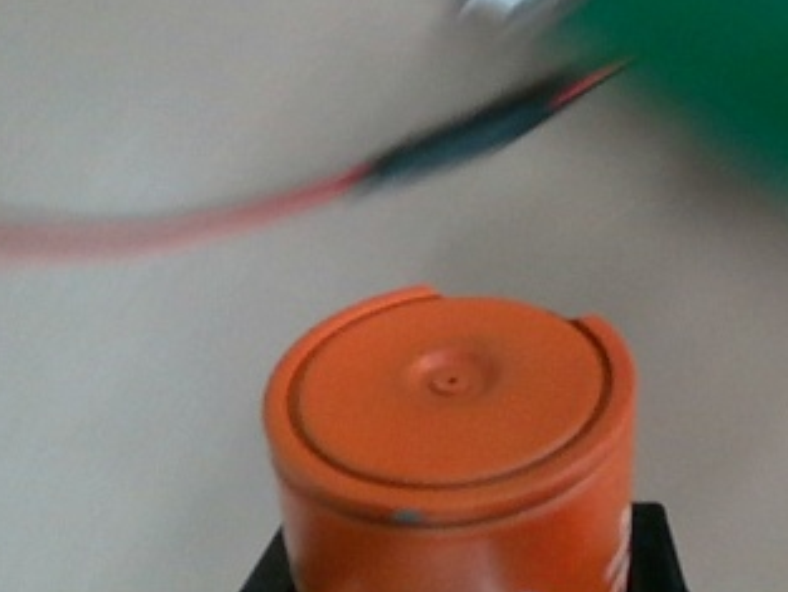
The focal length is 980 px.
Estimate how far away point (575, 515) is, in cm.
10.9
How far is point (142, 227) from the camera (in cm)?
26.8
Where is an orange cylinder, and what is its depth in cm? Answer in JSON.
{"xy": [449, 434], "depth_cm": 11.0}
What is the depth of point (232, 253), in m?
0.27
